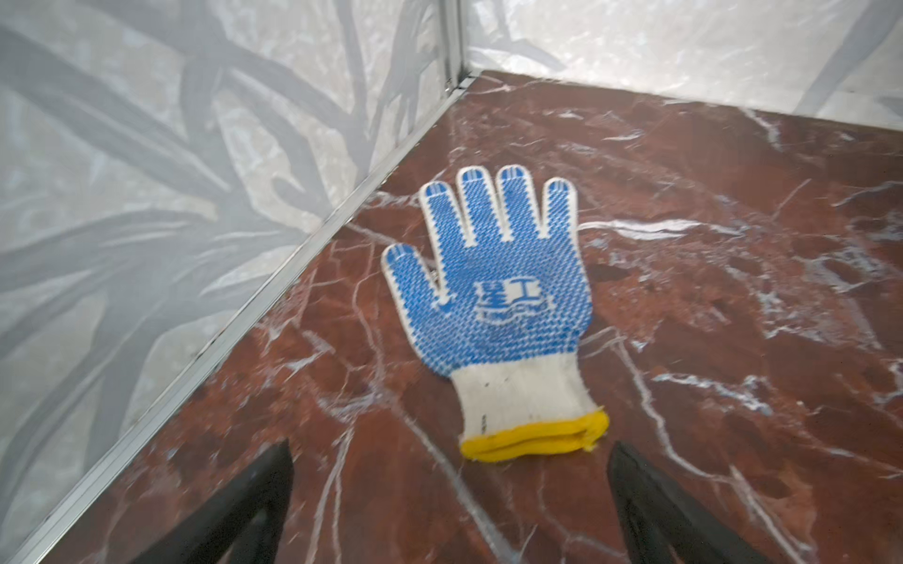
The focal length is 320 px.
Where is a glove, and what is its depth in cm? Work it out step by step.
Position in the image: (494, 318)
Endpoints: (403, 326), (590, 299)
Size in pixels = √((590 - 403)² + (326 - 299)²) = 189 px
Actual size ≈ 12.0 cm
Depth = focal length · actual size / size in pixels = 320 · 12.0 / 189 = 20.3 cm
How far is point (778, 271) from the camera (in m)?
0.207
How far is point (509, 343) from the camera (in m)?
0.190
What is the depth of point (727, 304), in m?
0.198
